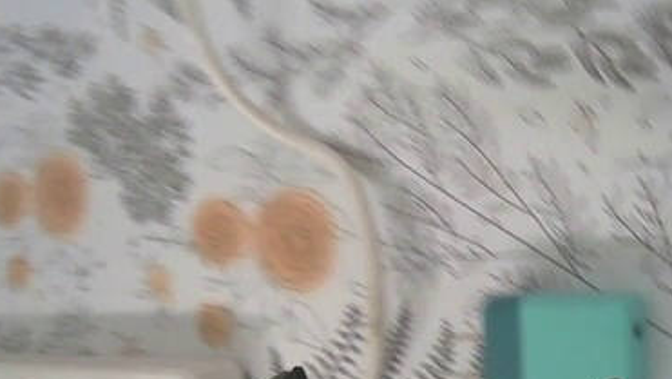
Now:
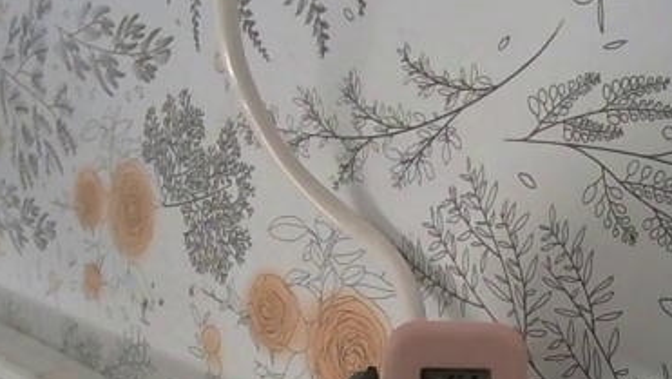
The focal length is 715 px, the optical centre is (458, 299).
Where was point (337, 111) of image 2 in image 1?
[263, 57]
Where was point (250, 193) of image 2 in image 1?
[189, 141]
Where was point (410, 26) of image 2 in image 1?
out of view
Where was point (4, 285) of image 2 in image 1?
out of view
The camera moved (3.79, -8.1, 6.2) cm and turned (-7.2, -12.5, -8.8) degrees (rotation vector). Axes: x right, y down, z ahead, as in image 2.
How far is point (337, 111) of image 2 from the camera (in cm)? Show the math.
In image 1: (263, 57)
Lens distortion: small
With the camera's turn undone = (263, 57) rotated by (7.2, 12.5, 8.8) degrees = (464, -55)
Disparity in y = -55 - 111 = -166 px
Pixels from centre = -55 - 299 = -354 px
Depth = (focal length * move down - pixels from centre * move ahead) / disparity = (715 * (-8.1) - (-354) * 6.2) / (-166) = (-5791.5 - (-2194.8)) / (-166) = -3596.7 / (-166) = 21.7 cm
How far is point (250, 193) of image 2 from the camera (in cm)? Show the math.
In image 1: (189, 141)
Lens distortion: small
With the camera's turn undone = (189, 141) rotated by (7.2, 12.5, 8.8) degrees = (382, 27)
Disparity in y = 27 - 193 = -166 px
Pixels from centre = 27 - 299 = -272 px
Depth = (focal length * move down - pixels from centre * move ahead) / disparity = (715 * (-8.1) - (-272) * 6.2) / (-166) = (-5791.5 - (-1686.4)) / (-166) = -4105.1 / (-166) = 24.7 cm
